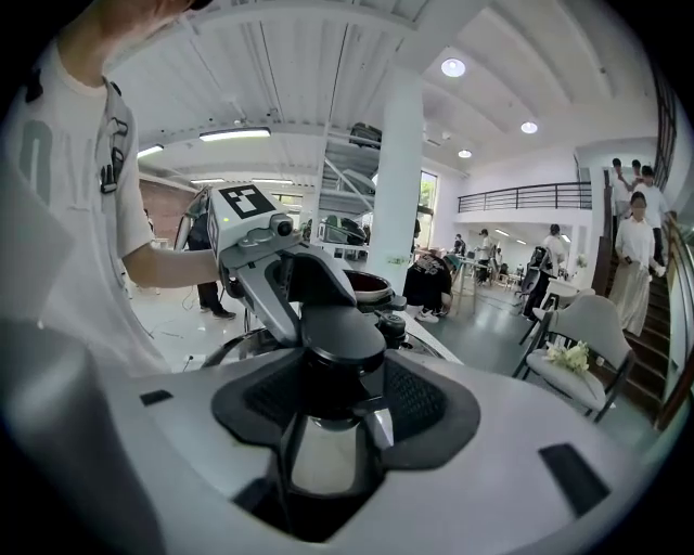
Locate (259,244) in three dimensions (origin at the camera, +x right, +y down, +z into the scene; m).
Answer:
(-0.091, -0.028, 0.162)

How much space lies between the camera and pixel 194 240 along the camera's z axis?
4.461 feet

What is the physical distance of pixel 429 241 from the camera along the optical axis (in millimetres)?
6152

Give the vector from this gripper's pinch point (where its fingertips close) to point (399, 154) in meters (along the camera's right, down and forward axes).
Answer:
(0.386, -0.867, 0.868)

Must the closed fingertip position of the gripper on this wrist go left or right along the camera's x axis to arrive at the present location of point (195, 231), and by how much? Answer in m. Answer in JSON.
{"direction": "left", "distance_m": 1.529}

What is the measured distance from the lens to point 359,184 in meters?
1.332

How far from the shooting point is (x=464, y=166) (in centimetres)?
528.7

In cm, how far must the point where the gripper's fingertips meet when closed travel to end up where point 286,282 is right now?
12.3

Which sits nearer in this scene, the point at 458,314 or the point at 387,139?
the point at 387,139

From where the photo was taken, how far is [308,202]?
541.0 cm

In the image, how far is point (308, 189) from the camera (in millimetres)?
5287

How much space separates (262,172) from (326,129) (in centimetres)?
420.2

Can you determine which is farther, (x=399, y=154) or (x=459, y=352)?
(x=459, y=352)

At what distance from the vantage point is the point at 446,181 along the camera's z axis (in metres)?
5.702

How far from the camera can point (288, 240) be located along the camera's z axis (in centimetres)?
18.8

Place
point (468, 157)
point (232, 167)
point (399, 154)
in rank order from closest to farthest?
point (399, 154) → point (232, 167) → point (468, 157)

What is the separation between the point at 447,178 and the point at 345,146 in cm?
680.7

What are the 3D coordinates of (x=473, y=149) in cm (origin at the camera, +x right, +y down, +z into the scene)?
(468.3, -446.9, 424.5)

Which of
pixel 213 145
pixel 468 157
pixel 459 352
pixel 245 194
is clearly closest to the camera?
pixel 245 194

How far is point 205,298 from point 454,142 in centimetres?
782.9

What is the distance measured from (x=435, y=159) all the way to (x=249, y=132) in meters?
6.168

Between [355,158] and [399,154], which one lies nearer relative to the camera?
[399,154]

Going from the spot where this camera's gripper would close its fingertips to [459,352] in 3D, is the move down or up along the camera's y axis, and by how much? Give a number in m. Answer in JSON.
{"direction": "down", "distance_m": 0.703}

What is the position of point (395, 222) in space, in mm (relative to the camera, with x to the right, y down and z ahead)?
(341, -330, 1069)

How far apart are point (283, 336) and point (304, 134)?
3.190 m

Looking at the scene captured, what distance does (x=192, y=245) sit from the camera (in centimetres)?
139.1

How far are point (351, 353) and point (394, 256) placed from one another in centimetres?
70.6
